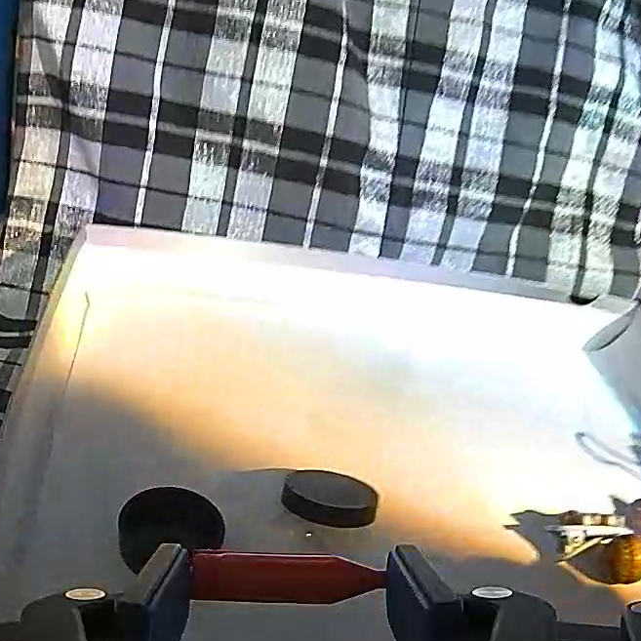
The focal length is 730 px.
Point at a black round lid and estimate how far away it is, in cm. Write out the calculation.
Location: (337, 500)
Edge pixels: (282, 489), (376, 508)
Size in pixels = √((376 - 282)² + (508 - 489)²) = 96 px
Actual size ≈ 3.3 cm
Depth = focal length · actual size / size in pixels = 730 · 3.3 / 96 = 25.1 cm
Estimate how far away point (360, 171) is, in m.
0.347
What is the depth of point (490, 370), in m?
0.346
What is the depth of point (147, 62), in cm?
31.4
